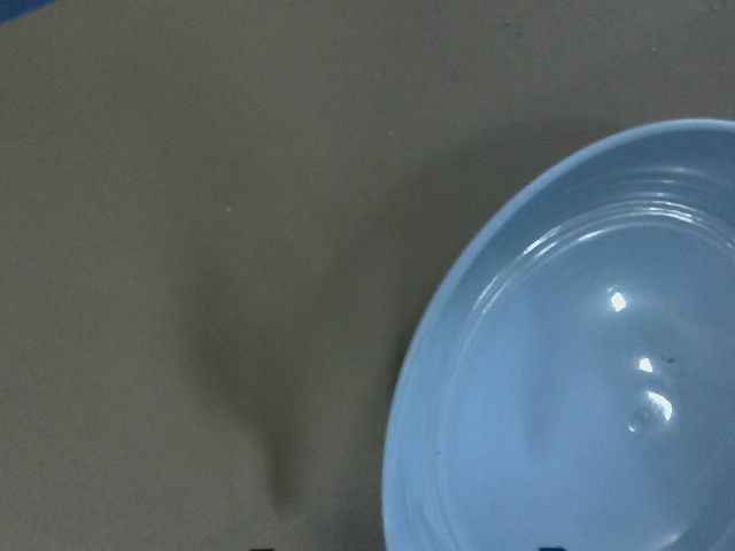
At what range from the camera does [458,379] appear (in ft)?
0.528

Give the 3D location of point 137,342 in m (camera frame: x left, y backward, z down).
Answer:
(0.063, -0.145, 0.017)

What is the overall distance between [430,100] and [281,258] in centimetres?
6.4

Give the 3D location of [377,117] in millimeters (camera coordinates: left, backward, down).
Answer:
(-3, -155, -47)

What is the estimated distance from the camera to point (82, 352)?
0.466ft

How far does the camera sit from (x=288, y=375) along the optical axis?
157mm

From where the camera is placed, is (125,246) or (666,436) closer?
(125,246)

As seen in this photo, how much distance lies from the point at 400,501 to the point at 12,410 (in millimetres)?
106

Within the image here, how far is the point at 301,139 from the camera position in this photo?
0.150 metres

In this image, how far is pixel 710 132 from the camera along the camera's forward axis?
155 millimetres

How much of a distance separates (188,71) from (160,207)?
3.7 centimetres

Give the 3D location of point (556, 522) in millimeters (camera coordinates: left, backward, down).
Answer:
(-62, -177, 81)

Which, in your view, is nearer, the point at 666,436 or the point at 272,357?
the point at 272,357

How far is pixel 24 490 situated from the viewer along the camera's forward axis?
0.465 feet

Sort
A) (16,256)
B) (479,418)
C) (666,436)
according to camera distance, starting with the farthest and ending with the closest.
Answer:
(666,436) → (479,418) → (16,256)

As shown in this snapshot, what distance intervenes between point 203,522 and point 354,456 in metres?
0.047

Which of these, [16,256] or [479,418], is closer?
[16,256]

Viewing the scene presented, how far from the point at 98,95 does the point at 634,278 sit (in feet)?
0.549

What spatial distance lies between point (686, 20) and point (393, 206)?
12.1 cm

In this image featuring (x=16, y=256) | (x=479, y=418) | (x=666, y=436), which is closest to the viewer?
(x=16, y=256)

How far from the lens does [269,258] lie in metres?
0.152

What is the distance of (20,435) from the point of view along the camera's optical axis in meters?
0.140

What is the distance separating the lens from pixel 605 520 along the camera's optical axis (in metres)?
0.182
